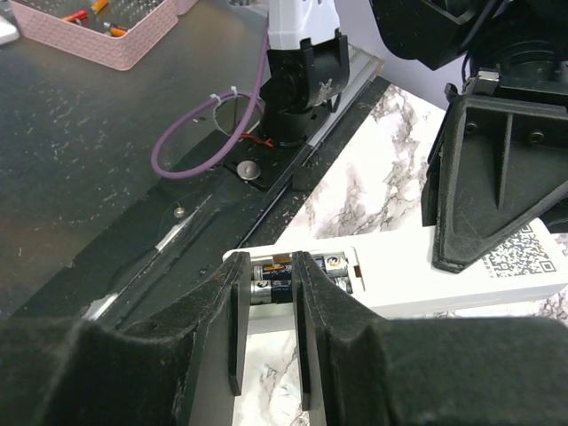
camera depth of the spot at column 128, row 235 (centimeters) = 37
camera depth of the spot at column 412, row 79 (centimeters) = 63
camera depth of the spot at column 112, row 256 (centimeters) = 35
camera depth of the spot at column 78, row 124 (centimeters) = 44
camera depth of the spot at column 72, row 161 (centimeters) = 41
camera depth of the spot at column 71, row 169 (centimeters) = 40
